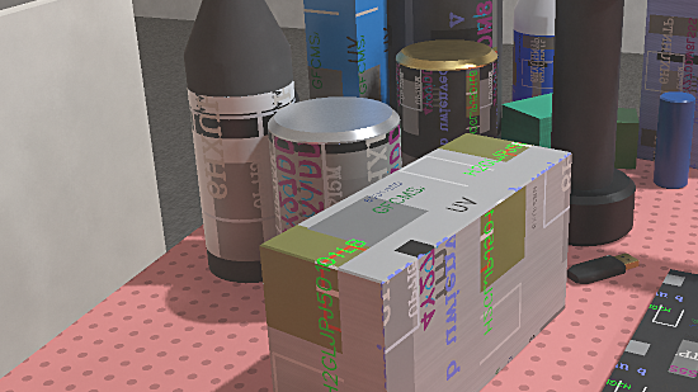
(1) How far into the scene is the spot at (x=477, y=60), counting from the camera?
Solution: Close to 56.5 centimeters.
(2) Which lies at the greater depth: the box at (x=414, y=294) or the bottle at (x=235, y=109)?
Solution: The bottle is the more distant one.
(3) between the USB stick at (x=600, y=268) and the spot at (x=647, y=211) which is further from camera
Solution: The spot at (x=647, y=211) is more distant.
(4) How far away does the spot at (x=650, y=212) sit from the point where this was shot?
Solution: About 63.2 centimeters.
